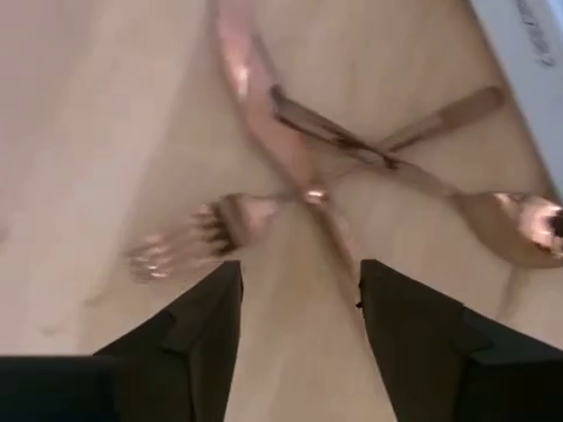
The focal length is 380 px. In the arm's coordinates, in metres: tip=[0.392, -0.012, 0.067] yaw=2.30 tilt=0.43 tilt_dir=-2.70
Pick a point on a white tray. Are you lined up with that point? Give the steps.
White tray: pixel (562, 40)
Going straight down, the gripper lands at: (267, 264)
Error right in the image ≈ 0.108 m
Error up in the image ≈ 0.090 m
Image right, in the arm's axes = (cos(yaw), sin(yaw)) = (cos(2.30), sin(2.30)) = (-0.666, 0.746)
Image up, in the arm's axes = (-sin(yaw), cos(yaw)) = (-0.746, -0.666)
Move = error right · image right + error up · image up = 0.108 · (-0.666, 0.746) + 0.090 · (-0.746, -0.666) = (-0.139, 0.021) m
New position = tip + move = (0.392, -0.012) + (-0.139, 0.021) = (0.253, 0.009) m
Length of the move = √((-0.139)² + 0.021²) = 0.141 m
Lined up (within 0.02 m)? 0.141 ≥ 0.02, so no
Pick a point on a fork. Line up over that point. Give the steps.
Fork: pixel (231, 220)
Going straight down, the gripper lands at: (267, 264)
Error right in the image ≈ -0.017 m
Error up in the image ≈ 0.021 m
Image right, in the arm's axes = (cos(yaw), sin(yaw)) = (cos(2.30), sin(2.30)) = (-0.666, 0.746)
Image up, in the arm's axes = (-sin(yaw), cos(yaw)) = (-0.746, -0.666)
Move = error right · image right + error up · image up = -0.017 · (-0.666, 0.746) + 0.021 · (-0.746, -0.666) = (-0.004, -0.027) m
New position = tip + move = (0.392, -0.012) + (-0.004, -0.027) = (0.388, -0.039) m
Length of the move = √((-0.004)² + (-0.027)²) = 0.027 m
Lined up to begin with (within 0.02 m)? 0.027 ≥ 0.02, so no
